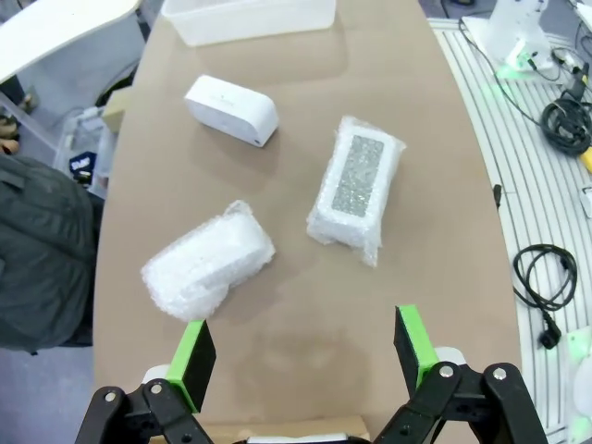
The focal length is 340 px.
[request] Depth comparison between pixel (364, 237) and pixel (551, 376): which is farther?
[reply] Pixel (551, 376).
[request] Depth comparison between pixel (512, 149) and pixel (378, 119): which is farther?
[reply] Pixel (512, 149).
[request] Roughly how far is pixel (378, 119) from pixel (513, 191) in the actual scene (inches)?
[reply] 12.9 inches.
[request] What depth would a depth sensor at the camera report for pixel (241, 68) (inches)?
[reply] 21.5 inches.
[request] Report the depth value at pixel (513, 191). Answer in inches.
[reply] 22.4 inches.
